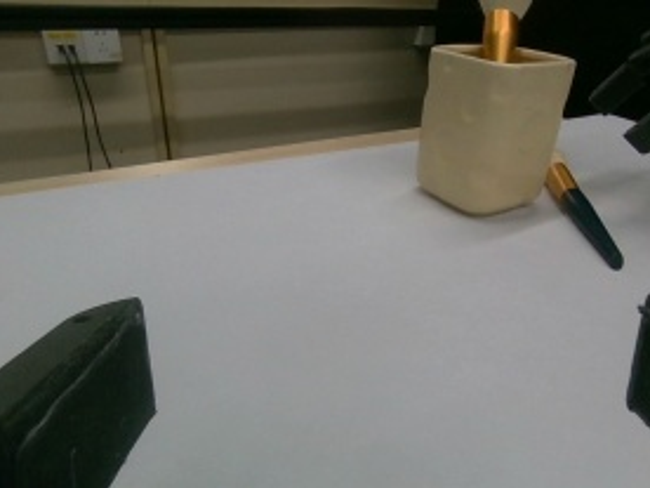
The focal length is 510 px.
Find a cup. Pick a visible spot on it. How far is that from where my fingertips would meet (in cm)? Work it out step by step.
Where the fingertips would meet: pixel (383, 317), depth ~ 11.4 cm
Cup: pixel (493, 111), depth ~ 33.9 cm
Forward = object depth - fingertip depth = 33.9 - 11.4 = 22.5 cm
Right of the fingertips ~ 9.2 cm
Down from the fingertips ~ -12.1 cm
Straight-line distance = sqrt(forward**2 + right**2 + down**2) = sqrt(22.5**2 + 9.2**2 + (-12.1)**2) = 27.2 cm
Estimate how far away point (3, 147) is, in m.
1.261
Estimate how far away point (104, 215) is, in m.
0.357
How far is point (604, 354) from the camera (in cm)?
25.5
